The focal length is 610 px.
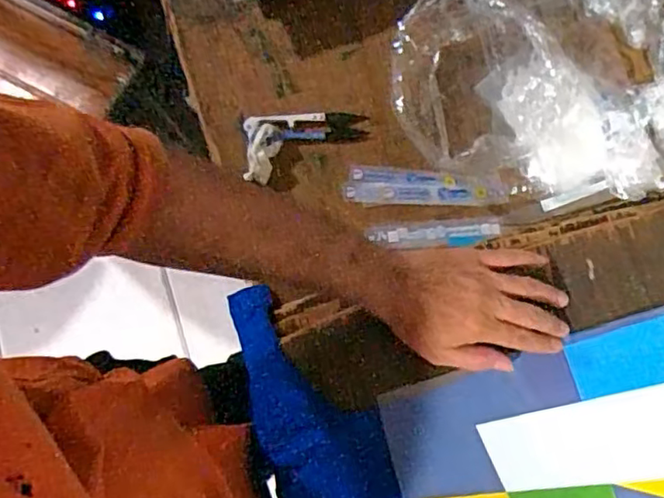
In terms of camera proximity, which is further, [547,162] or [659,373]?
[547,162]

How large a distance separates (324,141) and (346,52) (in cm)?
9.5

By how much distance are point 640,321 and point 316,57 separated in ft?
1.32

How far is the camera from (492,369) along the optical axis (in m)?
0.53

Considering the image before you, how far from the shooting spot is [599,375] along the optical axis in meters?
0.53

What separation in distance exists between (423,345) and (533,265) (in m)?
0.12

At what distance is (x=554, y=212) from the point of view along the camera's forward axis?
0.59 metres

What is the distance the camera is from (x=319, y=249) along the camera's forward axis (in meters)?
0.46

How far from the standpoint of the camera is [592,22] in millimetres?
601

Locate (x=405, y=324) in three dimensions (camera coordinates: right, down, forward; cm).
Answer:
(6.2, 6.4, 51.1)

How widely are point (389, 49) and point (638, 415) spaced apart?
418 millimetres

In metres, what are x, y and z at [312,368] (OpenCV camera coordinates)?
(-0.017, 0.108, 0.548)

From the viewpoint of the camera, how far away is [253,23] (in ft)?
2.04

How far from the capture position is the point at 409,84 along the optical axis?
60.3cm

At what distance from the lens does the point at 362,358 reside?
54.6 centimetres

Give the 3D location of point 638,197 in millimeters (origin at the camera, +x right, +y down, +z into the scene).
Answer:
(301, -51, 578)

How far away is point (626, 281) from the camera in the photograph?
551mm

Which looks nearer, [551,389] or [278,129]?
[551,389]

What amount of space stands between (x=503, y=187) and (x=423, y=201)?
8.1cm

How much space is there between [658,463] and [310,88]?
18.79 inches
